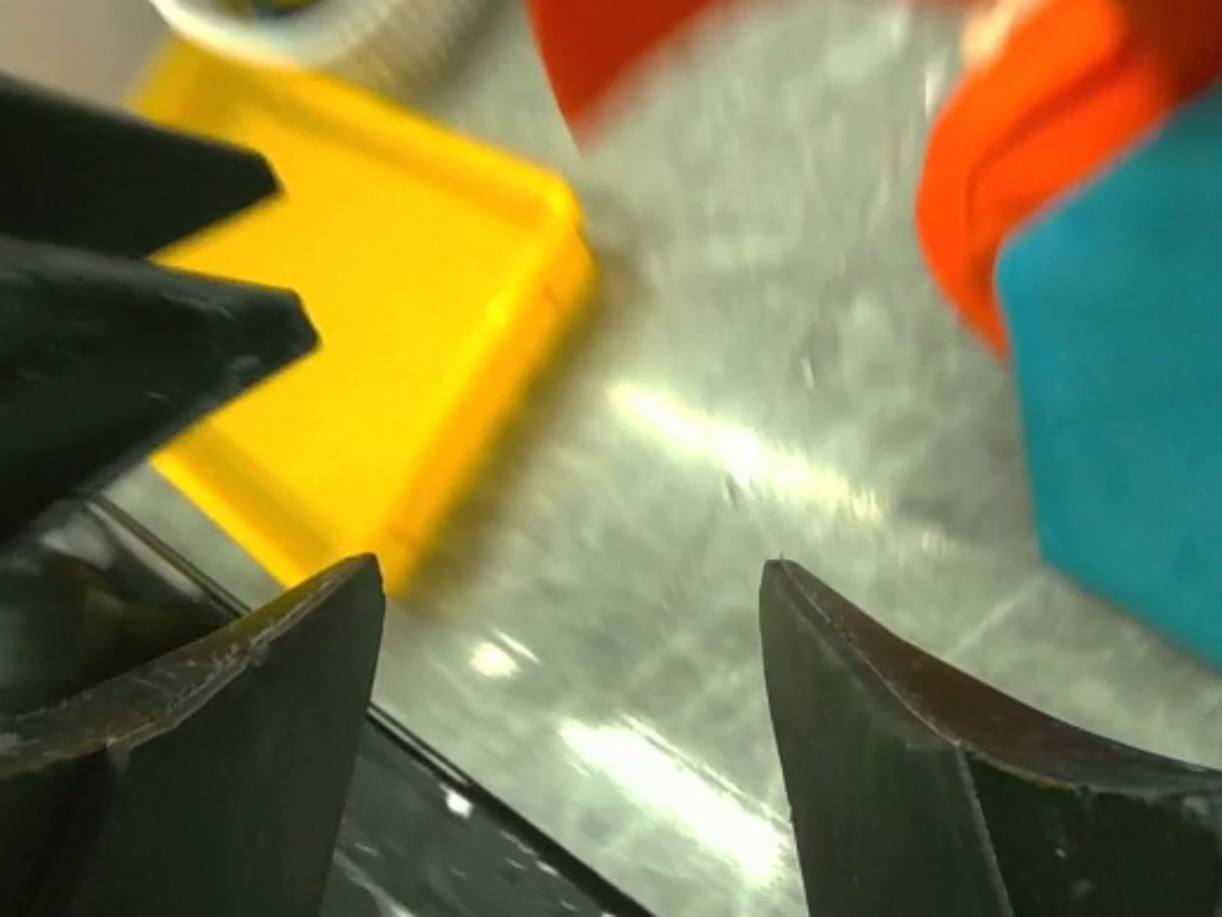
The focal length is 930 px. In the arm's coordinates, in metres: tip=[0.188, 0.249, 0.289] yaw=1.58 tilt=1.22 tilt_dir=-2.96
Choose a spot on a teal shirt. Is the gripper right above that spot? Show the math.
Teal shirt: at (1192, 426)
Spot straight below the gripper: (877, 690)
Error right in the image ≈ 0.127 m
Error up in the image ≈ 0.086 m
Image right, in the arm's axes = (cos(yaw), sin(yaw)) = (cos(1.58), sin(1.58)) = (-0.009, 1.000)
Image up, in the arm's axes = (-sin(yaw), cos(yaw)) = (-1.000, -0.009)
Move = error right · image right + error up · image up = 0.127 · (-0.009, 1.000) + 0.086 · (-1.000, -0.009) = (-0.087, 0.126) m
New position = tip + move = (0.188, 0.249) + (-0.087, 0.126) = (0.101, 0.375) m
Distance to move = √((-0.087)² + 0.126²) = 0.153 m
Lined up (within 0.02 m)? 0.153 ≥ 0.02, so no
